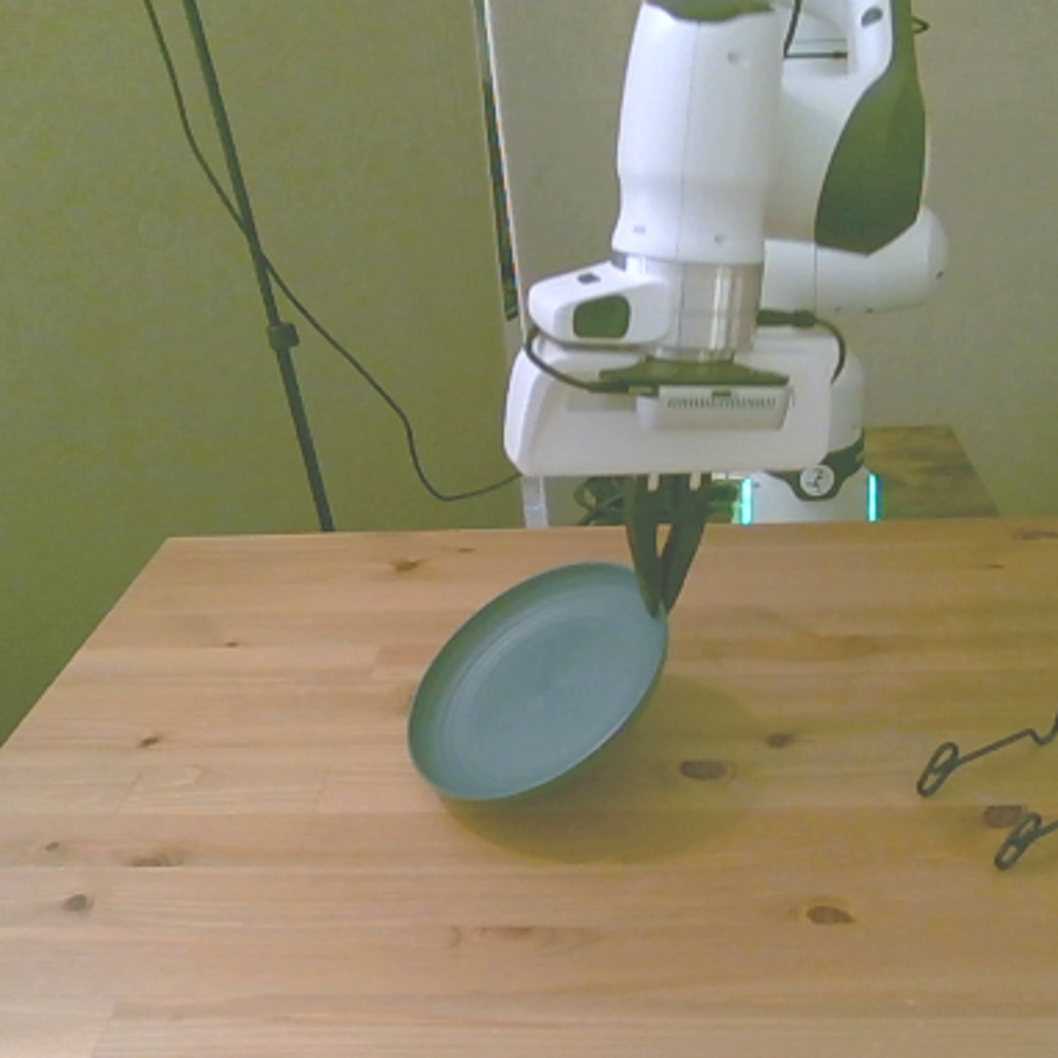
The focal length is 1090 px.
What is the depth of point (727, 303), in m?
0.592
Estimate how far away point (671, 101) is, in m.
0.549
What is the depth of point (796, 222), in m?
0.647
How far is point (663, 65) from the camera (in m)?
0.547
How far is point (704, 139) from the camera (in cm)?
55.2
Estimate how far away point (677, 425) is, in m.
0.641
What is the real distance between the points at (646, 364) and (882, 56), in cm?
24.2
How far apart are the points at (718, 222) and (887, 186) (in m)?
0.116
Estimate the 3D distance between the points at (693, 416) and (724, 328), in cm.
6.2
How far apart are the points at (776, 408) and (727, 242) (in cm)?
11.3
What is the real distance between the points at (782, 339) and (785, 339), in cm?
0.2
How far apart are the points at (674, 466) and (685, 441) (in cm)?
1.6
